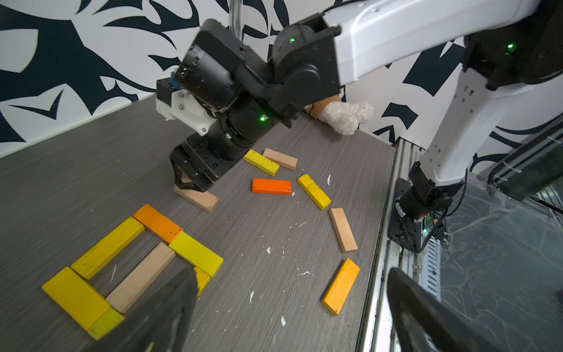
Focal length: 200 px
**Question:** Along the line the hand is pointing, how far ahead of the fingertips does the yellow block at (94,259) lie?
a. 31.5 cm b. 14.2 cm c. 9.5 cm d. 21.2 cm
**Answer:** b

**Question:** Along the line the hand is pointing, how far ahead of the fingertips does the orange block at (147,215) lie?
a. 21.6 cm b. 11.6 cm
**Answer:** a

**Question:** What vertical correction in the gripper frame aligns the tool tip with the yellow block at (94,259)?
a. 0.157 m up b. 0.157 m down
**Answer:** b

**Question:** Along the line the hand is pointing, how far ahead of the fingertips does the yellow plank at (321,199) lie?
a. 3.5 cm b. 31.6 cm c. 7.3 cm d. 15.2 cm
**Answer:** b

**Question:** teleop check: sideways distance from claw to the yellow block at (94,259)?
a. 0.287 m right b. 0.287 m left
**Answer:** b

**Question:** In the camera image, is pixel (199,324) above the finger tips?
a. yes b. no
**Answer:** b

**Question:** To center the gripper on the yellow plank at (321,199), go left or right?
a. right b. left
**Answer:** a

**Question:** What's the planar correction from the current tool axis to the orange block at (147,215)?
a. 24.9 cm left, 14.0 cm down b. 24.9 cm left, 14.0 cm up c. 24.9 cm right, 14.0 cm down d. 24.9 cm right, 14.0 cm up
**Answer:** a

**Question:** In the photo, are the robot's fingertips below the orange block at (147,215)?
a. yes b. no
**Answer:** a

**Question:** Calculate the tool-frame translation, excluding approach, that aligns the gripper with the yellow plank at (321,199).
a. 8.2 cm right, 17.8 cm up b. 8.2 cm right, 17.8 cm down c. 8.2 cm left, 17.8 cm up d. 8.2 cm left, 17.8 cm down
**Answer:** b

